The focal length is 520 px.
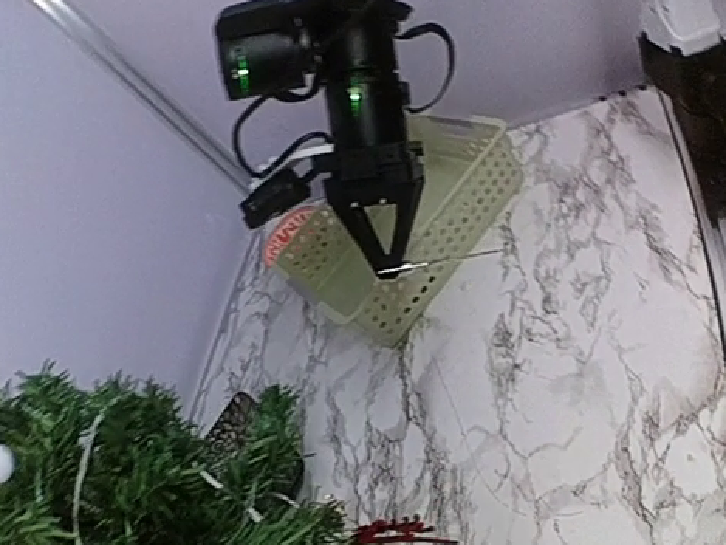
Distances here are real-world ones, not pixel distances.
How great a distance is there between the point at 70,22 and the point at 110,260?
1.369ft

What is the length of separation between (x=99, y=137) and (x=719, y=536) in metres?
0.929

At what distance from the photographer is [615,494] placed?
34.8 centimetres

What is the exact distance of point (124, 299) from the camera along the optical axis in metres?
0.745

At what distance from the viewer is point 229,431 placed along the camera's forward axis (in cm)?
65.2

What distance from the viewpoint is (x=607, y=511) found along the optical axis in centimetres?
34.3

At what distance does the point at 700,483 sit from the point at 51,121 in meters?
0.917

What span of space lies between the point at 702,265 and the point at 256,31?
1.373ft

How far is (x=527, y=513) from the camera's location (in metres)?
0.383

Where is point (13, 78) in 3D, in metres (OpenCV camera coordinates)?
(-0.535, -0.308, 0.645)

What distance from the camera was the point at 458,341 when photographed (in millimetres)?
533

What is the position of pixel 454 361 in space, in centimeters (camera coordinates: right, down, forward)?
(9.3, 9.0, 52.2)

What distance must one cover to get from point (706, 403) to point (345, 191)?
32.3 centimetres

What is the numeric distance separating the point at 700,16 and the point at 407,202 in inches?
11.95

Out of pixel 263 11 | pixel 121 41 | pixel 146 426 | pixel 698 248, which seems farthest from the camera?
pixel 121 41

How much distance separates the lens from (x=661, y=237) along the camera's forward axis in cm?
45.2

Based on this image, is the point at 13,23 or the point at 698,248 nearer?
the point at 698,248

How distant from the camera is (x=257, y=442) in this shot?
27.6 cm

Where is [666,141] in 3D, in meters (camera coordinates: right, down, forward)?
(0.340, -0.155, 0.511)

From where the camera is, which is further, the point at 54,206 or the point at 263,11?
the point at 54,206

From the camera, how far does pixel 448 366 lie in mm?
524

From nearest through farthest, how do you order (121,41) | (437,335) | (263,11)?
(263,11) → (437,335) → (121,41)

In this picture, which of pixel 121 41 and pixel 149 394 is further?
pixel 121 41
